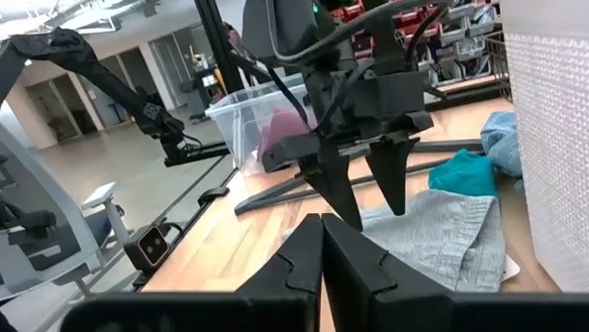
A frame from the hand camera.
true distance the grey cloth located at column 445, row 234 to the point at column 338, row 279 = 27.6 cm.
distance from camera to the grey cloth located at column 445, row 234 = 31.5 cm.
distance camera to the point at column 147, row 69 = 500.6 cm.
the point at column 438, row 95 farther than the point at column 522, row 193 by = 35.0 cm.
straight-line distance the point at column 516, row 297 to the point at column 428, row 142 = 55.8 cm.
